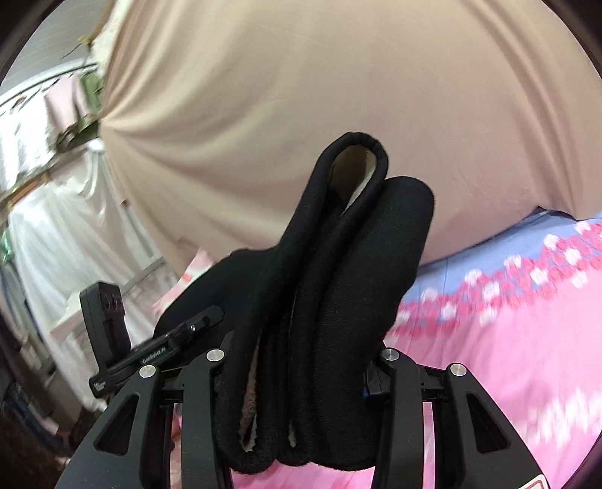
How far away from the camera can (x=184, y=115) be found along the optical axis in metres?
0.40

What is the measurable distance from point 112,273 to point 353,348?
3.532ft

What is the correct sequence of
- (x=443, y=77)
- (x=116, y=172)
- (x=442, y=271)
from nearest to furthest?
(x=443, y=77)
(x=442, y=271)
(x=116, y=172)

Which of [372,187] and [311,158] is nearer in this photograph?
[372,187]

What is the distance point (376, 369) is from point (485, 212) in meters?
0.40

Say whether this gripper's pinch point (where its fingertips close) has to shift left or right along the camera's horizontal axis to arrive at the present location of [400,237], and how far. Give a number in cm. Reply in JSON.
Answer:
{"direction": "right", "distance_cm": 3.7}

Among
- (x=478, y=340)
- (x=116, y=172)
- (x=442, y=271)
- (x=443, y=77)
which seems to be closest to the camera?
(x=443, y=77)

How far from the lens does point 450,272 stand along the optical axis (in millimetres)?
419

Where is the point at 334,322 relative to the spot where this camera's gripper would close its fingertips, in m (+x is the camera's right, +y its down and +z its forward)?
(0.010, -0.011, -0.049)

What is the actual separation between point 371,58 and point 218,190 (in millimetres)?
434

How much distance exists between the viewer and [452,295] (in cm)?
37.5

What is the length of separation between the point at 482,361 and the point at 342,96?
1.433 feet

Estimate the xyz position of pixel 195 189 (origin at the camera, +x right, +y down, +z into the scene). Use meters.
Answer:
(-0.286, -0.168, 0.563)

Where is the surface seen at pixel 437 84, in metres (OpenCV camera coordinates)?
(0.192, -0.239, 0.225)

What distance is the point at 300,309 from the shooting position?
84 mm

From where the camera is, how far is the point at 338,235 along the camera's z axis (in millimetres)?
91

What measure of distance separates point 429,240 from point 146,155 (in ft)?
2.65

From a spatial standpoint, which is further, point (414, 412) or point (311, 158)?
point (311, 158)

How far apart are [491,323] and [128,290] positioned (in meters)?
1.16

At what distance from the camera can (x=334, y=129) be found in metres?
0.33

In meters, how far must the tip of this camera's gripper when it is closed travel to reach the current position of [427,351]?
0.30

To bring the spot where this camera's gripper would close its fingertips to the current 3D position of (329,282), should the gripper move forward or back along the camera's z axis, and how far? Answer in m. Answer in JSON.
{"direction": "back", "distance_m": 0.040}

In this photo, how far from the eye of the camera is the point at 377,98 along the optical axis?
0.28 metres

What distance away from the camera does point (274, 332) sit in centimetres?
8.7

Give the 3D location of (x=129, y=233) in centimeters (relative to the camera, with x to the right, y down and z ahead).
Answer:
(-77.2, -8.4, 83.2)

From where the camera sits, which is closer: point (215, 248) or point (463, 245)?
point (463, 245)

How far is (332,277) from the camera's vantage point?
0.09m
